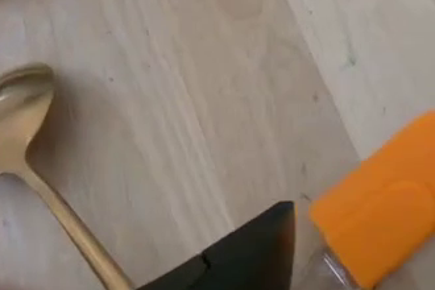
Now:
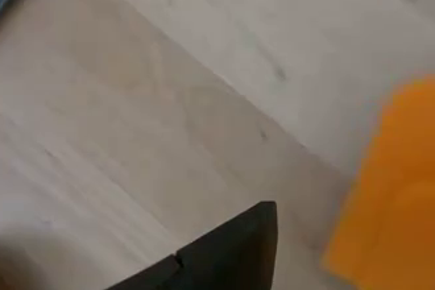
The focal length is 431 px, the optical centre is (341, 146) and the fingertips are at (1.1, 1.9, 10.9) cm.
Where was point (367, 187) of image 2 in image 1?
[367, 172]
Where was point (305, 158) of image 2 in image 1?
[336, 130]
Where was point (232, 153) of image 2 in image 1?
[285, 100]
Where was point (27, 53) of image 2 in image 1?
out of view
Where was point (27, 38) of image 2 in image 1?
out of view
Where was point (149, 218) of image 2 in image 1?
[193, 115]
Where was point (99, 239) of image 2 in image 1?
[143, 112]
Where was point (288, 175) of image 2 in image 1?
[316, 136]
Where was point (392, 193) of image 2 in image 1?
[387, 183]
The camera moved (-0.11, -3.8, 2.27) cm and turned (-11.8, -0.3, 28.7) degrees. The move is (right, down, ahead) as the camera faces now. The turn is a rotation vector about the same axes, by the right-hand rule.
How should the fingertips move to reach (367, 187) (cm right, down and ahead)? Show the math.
Match in image 1: (367, 172)
Lens distortion: small
With the camera's turn undone = (367, 172) rotated by (11.8, 0.3, -28.7) degrees = (357, 70)
Parallax in y = 70 - 187 = -117 px
Pixels from centre = 70 - 146 = -76 px
Depth = (focal length * move down - pixels from centre * move ahead) / parallax = (431 * (-3.8) - (-76) * 2.27) / (-117) = (-1637.8 - (-172.52)) / (-117) = -1465.28 / (-117) = 12.5 cm
Right of the camera = (x - centre x) * depth / focal length = (367 - 341) * 12.5 / 431 = 0.8 cm
Down from the camera = (y - centre y) * depth / focal length = (187 - 146) * 12.5 / 431 = 1.2 cm
Offset = (right, down, depth) - fingertips = (0.8, 1.2, 12.5) - (1.1, 1.9, 10.9) = (-0.3, -0.7, 1.6) cm
Is that point where the fingertips would close? no
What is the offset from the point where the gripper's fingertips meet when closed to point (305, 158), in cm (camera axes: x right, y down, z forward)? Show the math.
Match in image 1: (336, 130)
Lens distortion: small
With the camera's turn undone = (336, 130) rotated by (11.8, 0.3, -28.7) degrees = (309, 47)
Parallax in y = 47 - 158 = -111 px
Pixels from centre = 47 - 146 = -99 px
Depth = (focal length * move down - pixels from centre * move ahead) / parallax = (431 * (-3.8) - (-99) * 2.27) / (-111) = (-1637.8 - (-224.73)) / (-111) = -1413.07 / (-111) = 12.7 cm
Right of the camera = (x - centre x) * depth / focal length = (305 - 341) * 12.7 / 431 = -1.1 cm
Down from the camera = (y - centre y) * depth / focal length = (158 - 146) * 12.7 / 431 = 0.4 cm
Offset = (right, down, depth) - fingertips = (-1.1, 0.4, 12.7) - (1.1, 1.9, 10.9) = (-2.2, -1.5, 1.8) cm
Is that point where the fingertips would close? no
